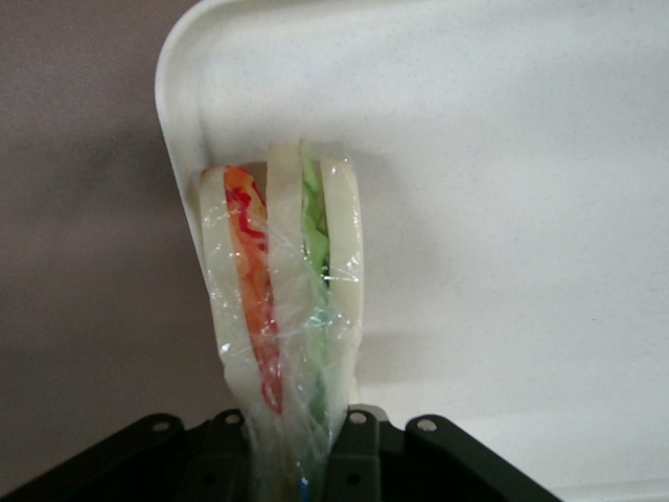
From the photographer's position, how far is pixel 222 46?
0.143m

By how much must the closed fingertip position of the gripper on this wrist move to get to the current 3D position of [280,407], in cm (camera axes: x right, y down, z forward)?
(-0.3, -1.2, -5.6)

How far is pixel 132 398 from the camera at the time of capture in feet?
0.663

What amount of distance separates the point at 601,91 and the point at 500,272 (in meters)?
0.078

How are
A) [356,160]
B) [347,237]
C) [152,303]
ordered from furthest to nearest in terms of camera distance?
[152,303], [356,160], [347,237]

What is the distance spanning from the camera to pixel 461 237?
170 millimetres

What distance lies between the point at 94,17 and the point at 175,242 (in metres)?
0.086

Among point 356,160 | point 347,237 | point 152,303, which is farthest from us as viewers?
point 152,303

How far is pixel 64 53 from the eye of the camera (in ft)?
0.484

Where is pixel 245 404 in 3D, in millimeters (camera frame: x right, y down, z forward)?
(-25, 40, 111)

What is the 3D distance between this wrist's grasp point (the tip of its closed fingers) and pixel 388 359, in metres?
0.045

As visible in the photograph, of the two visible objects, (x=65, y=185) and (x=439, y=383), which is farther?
(x=439, y=383)

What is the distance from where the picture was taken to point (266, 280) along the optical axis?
117 mm

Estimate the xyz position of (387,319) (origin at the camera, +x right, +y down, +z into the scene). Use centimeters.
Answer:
(2.3, 2.8, 18.3)

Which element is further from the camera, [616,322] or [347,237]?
[616,322]

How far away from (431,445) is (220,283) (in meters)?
0.072

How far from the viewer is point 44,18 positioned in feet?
0.472

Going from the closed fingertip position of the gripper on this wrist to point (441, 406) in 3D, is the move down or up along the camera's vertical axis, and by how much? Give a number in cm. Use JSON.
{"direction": "down", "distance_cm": 2.2}

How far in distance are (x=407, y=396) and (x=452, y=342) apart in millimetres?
36

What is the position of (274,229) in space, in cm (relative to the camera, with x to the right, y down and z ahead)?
(-1.9, -0.8, 12.0)

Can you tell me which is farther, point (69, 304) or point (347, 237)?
point (69, 304)

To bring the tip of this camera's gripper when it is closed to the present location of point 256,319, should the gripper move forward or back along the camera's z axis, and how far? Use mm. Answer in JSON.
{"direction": "back", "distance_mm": 50}

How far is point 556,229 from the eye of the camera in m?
0.169

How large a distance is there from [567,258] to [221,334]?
0.478 ft

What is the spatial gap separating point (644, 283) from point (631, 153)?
0.195 ft

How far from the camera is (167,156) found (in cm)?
16.0

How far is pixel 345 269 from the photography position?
0.390ft
